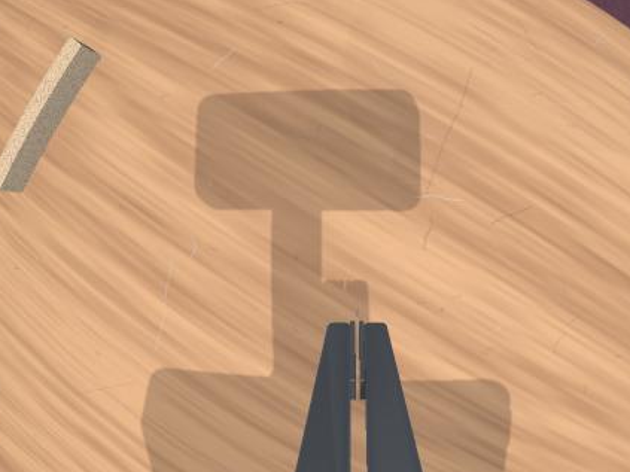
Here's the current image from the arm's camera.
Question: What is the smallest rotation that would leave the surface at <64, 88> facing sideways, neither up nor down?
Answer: 1°

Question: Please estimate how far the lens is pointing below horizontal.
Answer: 80°

